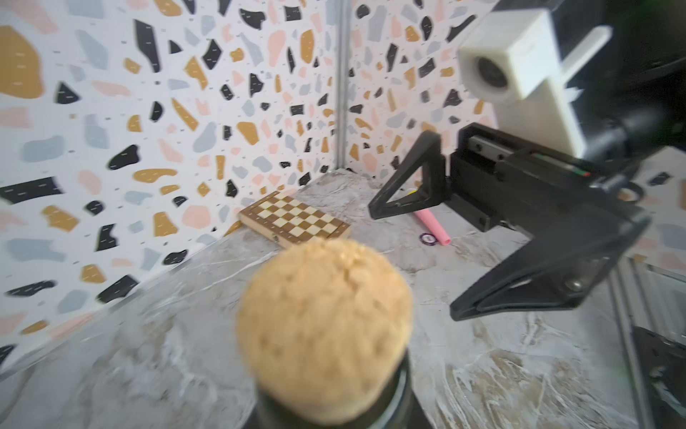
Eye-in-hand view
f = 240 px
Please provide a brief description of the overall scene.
A black robotic gripper with a white attachment reaches in from the right over a marbled grey surface, on which a checkered wooden board and a pink object rest. A blurry, light-brown rounded object on a dark base appears close to the camera. The panels behind are white with a multicoloured terrazzo-style pattern.
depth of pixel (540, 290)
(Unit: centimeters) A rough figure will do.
14
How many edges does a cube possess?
Twelve edges
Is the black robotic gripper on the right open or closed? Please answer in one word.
Open
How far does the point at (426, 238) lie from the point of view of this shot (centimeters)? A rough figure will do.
57
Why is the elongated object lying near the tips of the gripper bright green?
The elongated object near the gripper is pink, not green.
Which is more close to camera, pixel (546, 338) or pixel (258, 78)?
pixel (546, 338)
